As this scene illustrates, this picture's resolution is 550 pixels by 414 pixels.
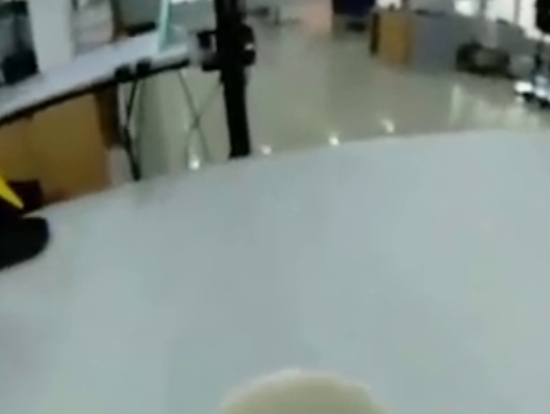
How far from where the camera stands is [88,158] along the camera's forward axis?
1.705m

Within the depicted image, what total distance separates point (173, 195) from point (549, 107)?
15.156 ft

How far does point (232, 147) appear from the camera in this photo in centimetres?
65.1

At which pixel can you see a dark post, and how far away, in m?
[231,6], 0.533 m

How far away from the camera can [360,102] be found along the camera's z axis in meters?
3.434

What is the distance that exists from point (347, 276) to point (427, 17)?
471.3 cm

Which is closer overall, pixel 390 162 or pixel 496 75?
pixel 390 162

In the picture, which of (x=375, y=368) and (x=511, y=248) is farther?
(x=511, y=248)

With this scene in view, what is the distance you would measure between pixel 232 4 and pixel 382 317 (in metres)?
0.485

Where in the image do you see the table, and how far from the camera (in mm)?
[483,278], 291 mm

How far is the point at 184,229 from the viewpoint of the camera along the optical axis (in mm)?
379

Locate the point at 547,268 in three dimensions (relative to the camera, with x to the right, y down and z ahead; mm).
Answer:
(246, 45, 296)

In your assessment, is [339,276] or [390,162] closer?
[339,276]

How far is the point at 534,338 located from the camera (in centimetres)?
23.1

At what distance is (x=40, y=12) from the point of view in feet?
14.381

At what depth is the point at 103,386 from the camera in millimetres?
225

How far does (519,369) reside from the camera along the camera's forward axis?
21.1 centimetres

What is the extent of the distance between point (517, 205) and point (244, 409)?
0.395m

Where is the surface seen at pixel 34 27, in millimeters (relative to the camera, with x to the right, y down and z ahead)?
(-3345, -2703, 4446)
